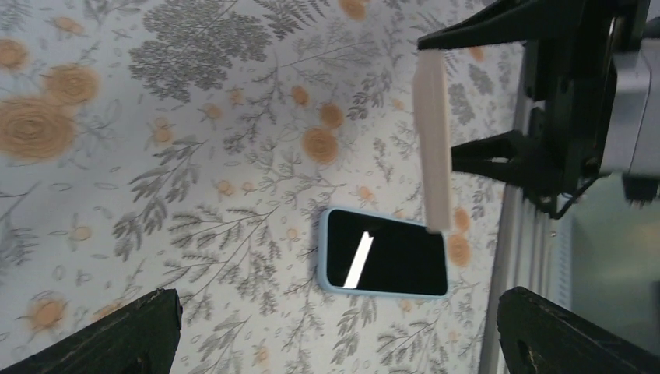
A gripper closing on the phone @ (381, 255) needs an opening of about 7.6 cm.
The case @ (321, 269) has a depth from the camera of 28.3 cm.
